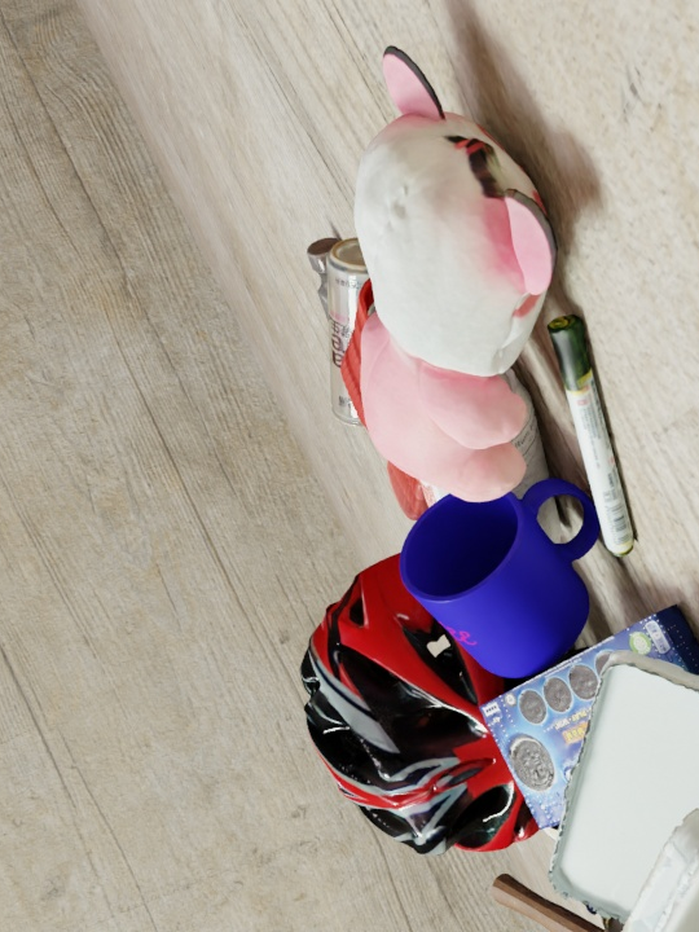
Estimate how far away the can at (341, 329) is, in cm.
88.1
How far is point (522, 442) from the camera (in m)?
0.693
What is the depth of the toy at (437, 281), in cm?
57.1
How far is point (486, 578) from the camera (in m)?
0.642
